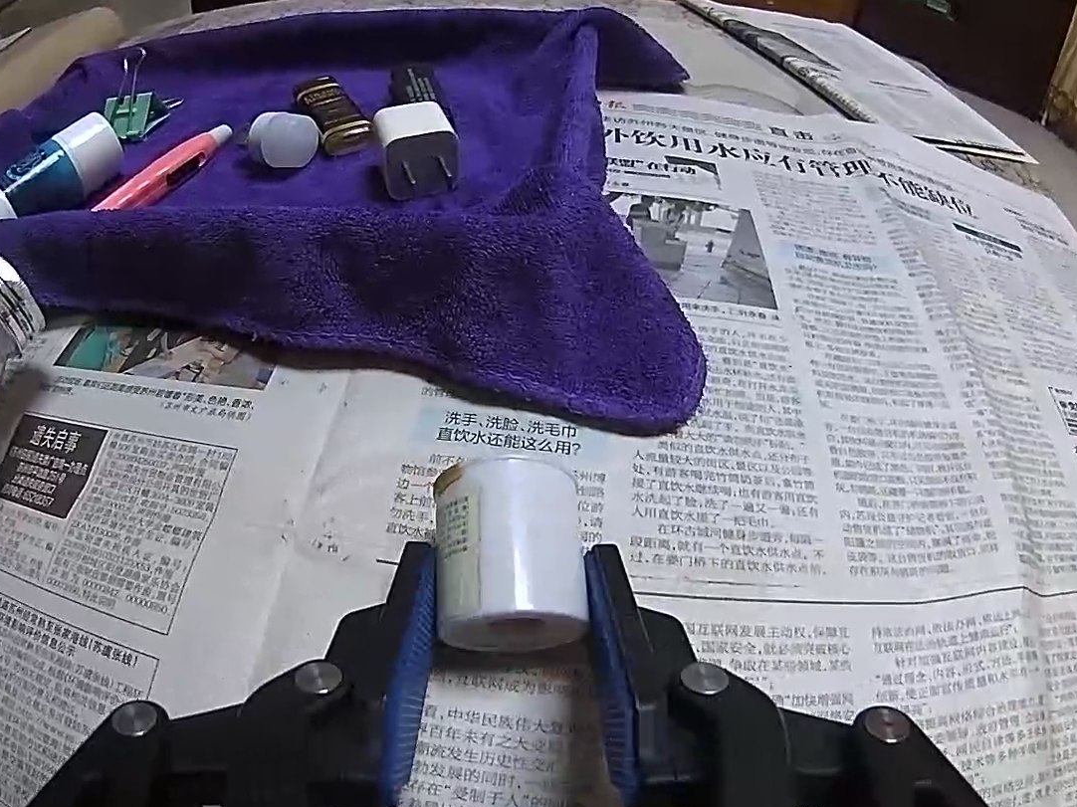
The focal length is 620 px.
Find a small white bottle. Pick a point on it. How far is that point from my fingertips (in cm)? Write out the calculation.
Where the fingertips would meet: pixel (515, 578), depth ≈ 12.9 cm
Small white bottle: pixel (514, 546), depth ≈ 10.6 cm
Ahead = object depth − fingertip depth = 10.6 − 12.9 = -2.3 cm
Right of the fingertips ≈ 0.0 cm
Down from the fingertips ≈ -1.2 cm
Distance = √(ahead² + right² + down²) = √((-2.3)² + 0.0² + (-1.2)²) = 2.6 cm
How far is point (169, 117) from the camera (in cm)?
27.6
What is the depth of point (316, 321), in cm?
15.9
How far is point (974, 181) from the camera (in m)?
0.264
